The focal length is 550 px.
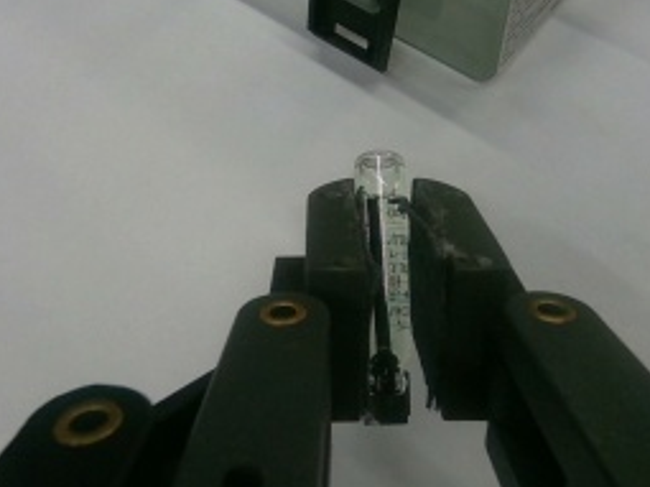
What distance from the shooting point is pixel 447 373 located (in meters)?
0.084

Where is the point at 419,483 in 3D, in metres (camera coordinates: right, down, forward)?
(0.019, 0.049, 0.111)

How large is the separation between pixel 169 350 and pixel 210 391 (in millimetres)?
75

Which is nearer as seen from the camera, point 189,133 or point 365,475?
point 365,475

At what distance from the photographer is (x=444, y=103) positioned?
5.91 inches

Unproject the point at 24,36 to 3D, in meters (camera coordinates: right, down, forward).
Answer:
(-0.101, -0.069, 0.188)

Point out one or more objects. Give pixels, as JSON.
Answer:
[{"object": "thin clear glass tube", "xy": [381, 169]}]

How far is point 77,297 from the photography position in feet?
0.467

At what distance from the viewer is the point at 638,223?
0.127 m

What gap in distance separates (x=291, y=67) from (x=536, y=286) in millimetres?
93

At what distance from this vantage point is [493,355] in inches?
3.18

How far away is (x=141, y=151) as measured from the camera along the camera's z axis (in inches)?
6.27

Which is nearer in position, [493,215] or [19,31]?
[493,215]

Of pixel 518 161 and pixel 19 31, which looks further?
pixel 19 31

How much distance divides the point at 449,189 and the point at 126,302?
0.085 m

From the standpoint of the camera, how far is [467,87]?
0.495 ft

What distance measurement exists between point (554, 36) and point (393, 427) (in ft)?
0.381

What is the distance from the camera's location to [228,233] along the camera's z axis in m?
0.143
